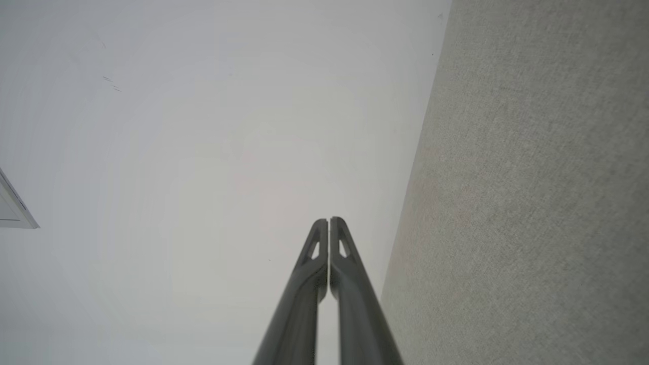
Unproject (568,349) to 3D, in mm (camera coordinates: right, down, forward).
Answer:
(142, 98, 137)

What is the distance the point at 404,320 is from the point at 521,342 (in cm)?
25.9

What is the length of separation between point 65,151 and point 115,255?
25.8 cm

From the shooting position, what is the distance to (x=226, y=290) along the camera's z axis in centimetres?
64.5

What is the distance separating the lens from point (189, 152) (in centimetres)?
50.2

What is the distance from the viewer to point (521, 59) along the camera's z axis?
0.588 feet

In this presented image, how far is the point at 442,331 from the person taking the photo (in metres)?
0.27

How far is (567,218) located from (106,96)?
0.65 metres

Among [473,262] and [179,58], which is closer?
[473,262]

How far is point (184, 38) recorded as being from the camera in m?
0.43

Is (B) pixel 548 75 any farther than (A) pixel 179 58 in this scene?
No

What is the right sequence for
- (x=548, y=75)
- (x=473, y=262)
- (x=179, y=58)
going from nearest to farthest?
(x=548, y=75), (x=473, y=262), (x=179, y=58)

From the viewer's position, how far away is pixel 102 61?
0.43 metres

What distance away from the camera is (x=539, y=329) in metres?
0.16

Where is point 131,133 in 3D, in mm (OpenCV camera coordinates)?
(-373, -94, 479)

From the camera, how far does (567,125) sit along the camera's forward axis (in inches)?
5.63

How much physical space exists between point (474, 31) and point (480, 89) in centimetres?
6.8

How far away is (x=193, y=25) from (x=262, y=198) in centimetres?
34.6

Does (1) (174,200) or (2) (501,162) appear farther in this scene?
(1) (174,200)

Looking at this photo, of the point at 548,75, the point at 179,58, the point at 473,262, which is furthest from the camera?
the point at 179,58

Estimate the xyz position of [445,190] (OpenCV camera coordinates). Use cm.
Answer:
(13.8, 1.0, 28.4)

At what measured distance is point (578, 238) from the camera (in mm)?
135

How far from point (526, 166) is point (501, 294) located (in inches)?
3.90
